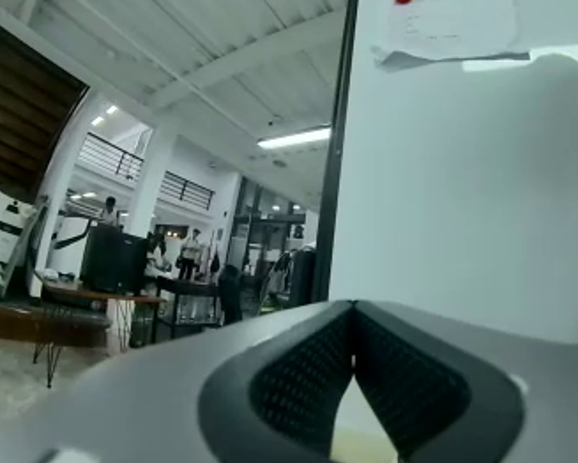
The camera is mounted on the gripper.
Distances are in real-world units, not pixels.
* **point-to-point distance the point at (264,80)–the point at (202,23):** 0.8 meters
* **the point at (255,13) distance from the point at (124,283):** 2.2 meters
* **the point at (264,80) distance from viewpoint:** 2.3 meters
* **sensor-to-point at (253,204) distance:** 3.8 meters
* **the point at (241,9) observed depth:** 1.5 meters
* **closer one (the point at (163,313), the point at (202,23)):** the point at (202,23)
